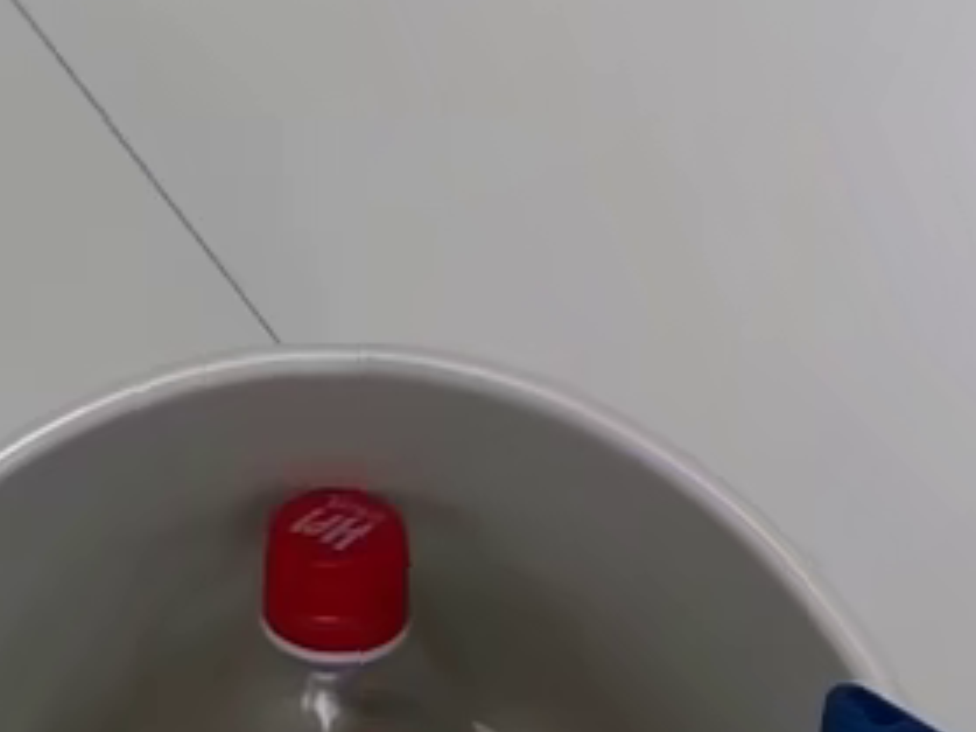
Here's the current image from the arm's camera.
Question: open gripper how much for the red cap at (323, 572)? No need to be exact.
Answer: 3 cm.

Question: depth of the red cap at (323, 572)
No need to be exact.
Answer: 29 cm.

